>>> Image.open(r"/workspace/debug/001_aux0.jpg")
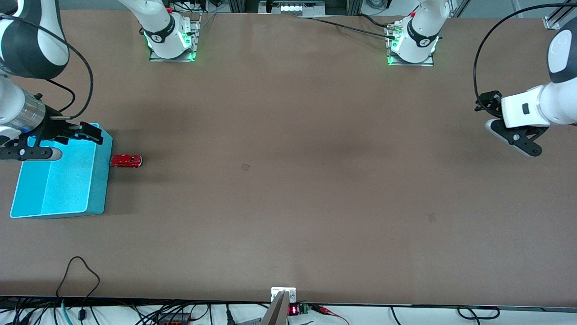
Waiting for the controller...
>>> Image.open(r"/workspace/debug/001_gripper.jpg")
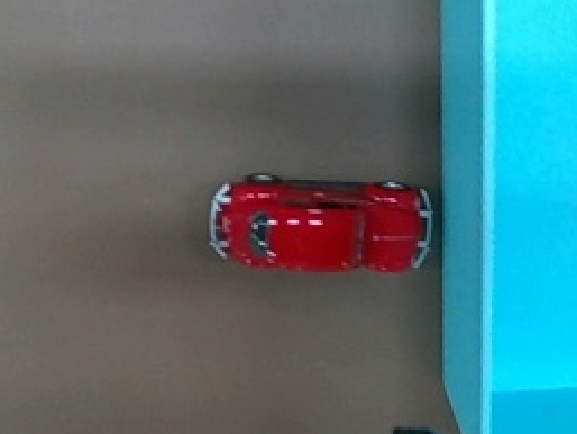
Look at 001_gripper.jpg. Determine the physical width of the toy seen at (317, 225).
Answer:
approx. 4.6cm
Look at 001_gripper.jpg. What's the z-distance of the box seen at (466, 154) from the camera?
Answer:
approx. 40.4cm
